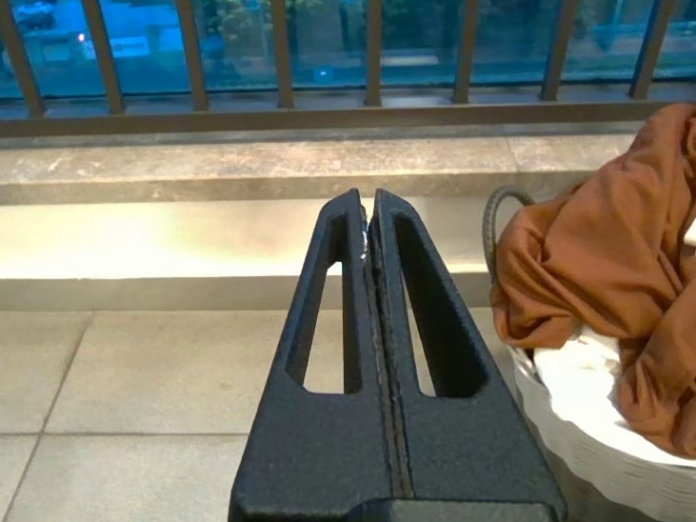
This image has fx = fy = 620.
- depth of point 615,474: 20.7 in
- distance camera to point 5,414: 35.2 in
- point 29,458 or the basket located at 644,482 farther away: point 29,458
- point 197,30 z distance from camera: 32.9 in
